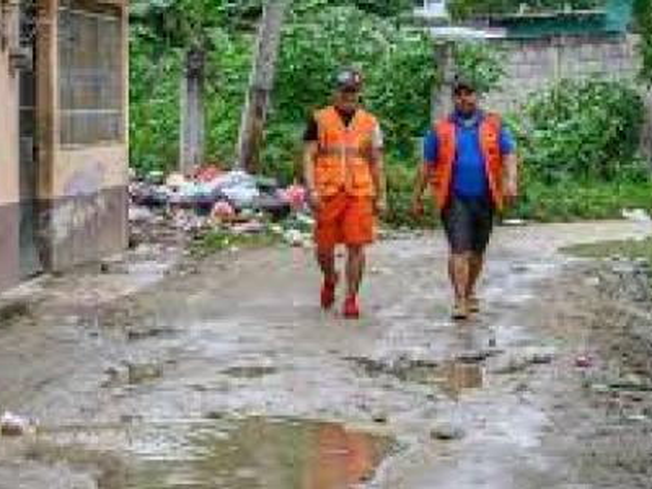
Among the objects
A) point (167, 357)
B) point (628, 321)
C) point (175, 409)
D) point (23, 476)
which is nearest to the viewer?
point (23, 476)

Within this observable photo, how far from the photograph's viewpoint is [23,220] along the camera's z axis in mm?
15118

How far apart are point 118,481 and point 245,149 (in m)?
16.1

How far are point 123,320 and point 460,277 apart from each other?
8.04 feet

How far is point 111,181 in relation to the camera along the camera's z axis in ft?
57.9

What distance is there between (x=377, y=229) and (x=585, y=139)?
24.0 ft

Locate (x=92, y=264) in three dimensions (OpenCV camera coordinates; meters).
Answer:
(-2.21, 0.19, 16.66)

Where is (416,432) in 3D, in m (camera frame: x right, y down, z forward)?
(0.43, 0.90, 8.48)

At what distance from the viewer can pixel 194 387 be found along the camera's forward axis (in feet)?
31.6

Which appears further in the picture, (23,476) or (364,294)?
(364,294)

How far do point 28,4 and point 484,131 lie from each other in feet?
14.6

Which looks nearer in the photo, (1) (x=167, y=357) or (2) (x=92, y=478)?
(2) (x=92, y=478)

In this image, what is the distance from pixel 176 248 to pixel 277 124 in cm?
686

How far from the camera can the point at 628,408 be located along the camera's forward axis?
924cm

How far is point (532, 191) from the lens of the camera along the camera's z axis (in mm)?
25234

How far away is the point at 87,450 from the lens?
25.8 ft

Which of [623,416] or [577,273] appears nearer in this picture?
[623,416]

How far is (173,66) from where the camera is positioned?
28101 mm

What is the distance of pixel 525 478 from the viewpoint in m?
7.40

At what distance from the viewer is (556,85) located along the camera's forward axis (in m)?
29.1

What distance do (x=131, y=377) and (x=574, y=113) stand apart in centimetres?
1914

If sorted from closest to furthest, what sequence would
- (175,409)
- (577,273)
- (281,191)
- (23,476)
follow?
(23,476) < (175,409) < (577,273) < (281,191)

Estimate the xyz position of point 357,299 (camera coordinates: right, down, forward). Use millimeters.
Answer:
(249, 428, 13862)
